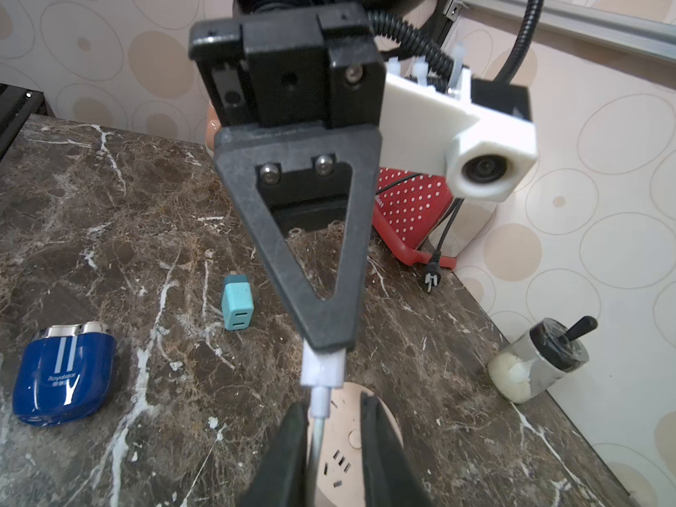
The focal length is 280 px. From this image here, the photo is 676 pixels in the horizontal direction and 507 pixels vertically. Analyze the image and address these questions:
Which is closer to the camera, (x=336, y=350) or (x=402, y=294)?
(x=336, y=350)

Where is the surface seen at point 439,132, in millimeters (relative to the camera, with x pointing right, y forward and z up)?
(47, 131, 52)

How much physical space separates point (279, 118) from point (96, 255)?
330 mm

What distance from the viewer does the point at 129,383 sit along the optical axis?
0.25 meters

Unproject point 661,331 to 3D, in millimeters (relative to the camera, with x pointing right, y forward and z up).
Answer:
(438, 389, -98)

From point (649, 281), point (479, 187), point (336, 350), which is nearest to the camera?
point (336, 350)

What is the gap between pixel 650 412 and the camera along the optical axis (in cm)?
39.5

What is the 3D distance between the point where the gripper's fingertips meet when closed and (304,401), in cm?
22.4

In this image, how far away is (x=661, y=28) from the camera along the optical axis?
36.9 centimetres

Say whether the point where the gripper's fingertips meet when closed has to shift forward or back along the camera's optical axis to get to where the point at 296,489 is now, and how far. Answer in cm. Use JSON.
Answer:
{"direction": "back", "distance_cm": 2.9}

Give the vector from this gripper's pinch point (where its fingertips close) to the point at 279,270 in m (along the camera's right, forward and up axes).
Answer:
(-0.019, 0.002, 0.045)

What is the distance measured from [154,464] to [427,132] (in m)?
0.29

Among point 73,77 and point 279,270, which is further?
point 73,77

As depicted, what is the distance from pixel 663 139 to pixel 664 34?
0.397 feet

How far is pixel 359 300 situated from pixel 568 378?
1.830 feet

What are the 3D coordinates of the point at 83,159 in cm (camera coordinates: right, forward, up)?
(-37.6, 41.2, 12.9)

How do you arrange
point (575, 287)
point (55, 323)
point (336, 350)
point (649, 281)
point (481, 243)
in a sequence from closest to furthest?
point (336, 350) → point (55, 323) → point (649, 281) → point (575, 287) → point (481, 243)

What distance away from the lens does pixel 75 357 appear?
21.7cm

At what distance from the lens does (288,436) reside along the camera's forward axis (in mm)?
74

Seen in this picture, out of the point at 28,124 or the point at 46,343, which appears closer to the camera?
the point at 46,343

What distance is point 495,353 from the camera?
47.4 centimetres

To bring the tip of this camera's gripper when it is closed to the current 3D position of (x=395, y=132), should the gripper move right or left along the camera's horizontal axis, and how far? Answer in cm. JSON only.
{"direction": "right", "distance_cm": 2.8}

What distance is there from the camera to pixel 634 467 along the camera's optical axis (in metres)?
0.41

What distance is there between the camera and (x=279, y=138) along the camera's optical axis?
110 mm

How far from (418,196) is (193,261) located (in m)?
0.37

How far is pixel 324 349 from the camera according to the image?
9.1 cm

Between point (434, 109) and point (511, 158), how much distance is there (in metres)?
0.04
